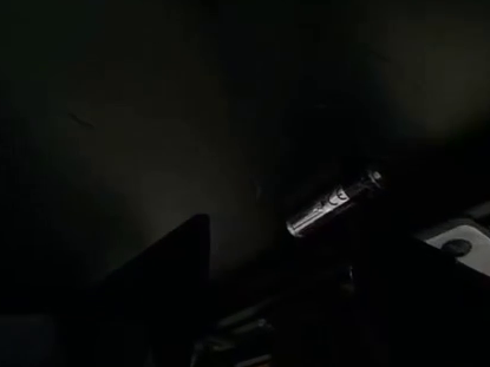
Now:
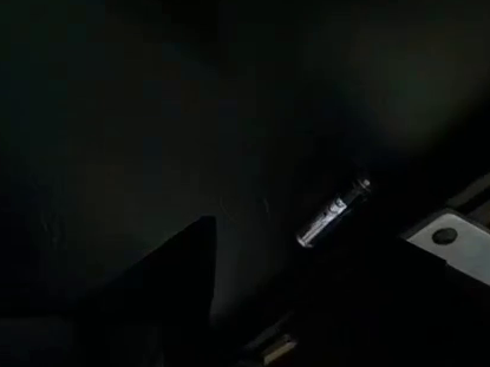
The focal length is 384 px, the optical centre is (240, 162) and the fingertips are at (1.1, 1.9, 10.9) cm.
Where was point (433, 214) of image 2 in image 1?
[453, 221]
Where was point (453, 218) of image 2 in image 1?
[471, 231]
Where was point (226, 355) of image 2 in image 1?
[197, 327]
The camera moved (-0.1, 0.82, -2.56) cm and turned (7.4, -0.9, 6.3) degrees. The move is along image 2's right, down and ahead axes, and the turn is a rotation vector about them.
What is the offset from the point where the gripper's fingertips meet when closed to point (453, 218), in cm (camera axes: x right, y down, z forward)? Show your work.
In image 1: (471, 231)
Lens distortion: small
Corrected for the turn = (471, 231) rotated by (-7.4, 0.9, -6.3) degrees = (495, 257)
Disparity in x = 495 - 453 = 42 px
Pixels from centre = 495 - 240 = 255 px
Depth = (focal length * move right - pixels from centre * move ahead) / disparity = (384 * (-0.1) - 255 * (-2.56)) / 42 = (-38.4 - (-652.8)) / 42 = 614.4 / 42 = 14.6 cm
Right of the camera = (x - centre x) * depth / focal length = (453 - 240) * 14.6 / 384 = 8.1 cm
Down from the camera = (y - centre y) * depth / focal length = (218 - 162) * 14.6 / 384 = 2.1 cm
From the fingertips = (right, down, depth) - fingertips = (8.1, 2.1, 14.6) - (1.1, 1.9, 10.9) = (7.0, 0.2, 3.7) cm
Would the fingertips close on that exact spot? no
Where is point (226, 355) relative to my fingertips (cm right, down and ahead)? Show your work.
In image 1: (197, 327)
Lens distortion: small
Corrected for the turn = (197, 327) rotated by (-7.4, 0.9, -6.3) degrees = (223, 393)
Disparity in y = 393 - 355 = 38 px
Pixels from centre = 393 - 162 = 231 px
Depth = (focal length * move down - pixels from centre * move ahead) / disparity = (384 * 0.82 - 231 * (-2.56)) / 38 = (314.88 - (-591.36)) / 38 = 906.24 / 38 = 23.8 cm
Right of the camera = (x - centre x) * depth / focal length = (226 - 240) * 23.8 / 384 = -0.9 cm
Down from the camera = (y - centre y) * depth / focal length = (355 - 162) * 23.8 / 384 = 12.0 cm
From the fingertips = (right, down, depth) - fingertips = (-0.9, 12.0, 23.8) - (1.1, 1.9, 10.9) = (-2.0, 10.1, 12.9) cm
Would the fingertips close on that exact spot? no
